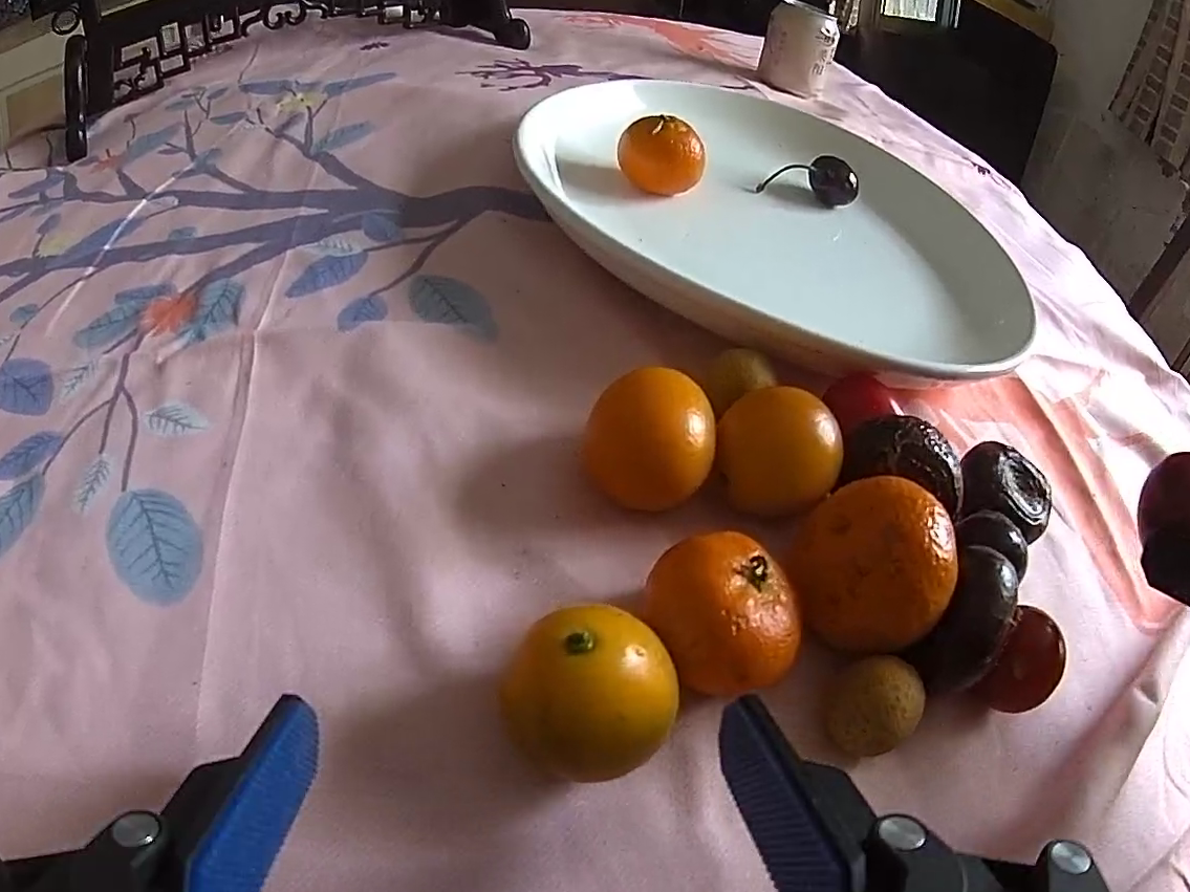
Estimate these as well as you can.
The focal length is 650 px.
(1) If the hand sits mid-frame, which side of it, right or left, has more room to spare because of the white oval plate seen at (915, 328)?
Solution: Left
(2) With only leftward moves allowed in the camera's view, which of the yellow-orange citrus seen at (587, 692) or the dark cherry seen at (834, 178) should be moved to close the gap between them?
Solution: The dark cherry
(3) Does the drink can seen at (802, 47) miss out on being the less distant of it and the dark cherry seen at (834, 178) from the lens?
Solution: Yes
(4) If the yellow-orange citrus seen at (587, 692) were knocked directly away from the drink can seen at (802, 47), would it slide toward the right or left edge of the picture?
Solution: Left
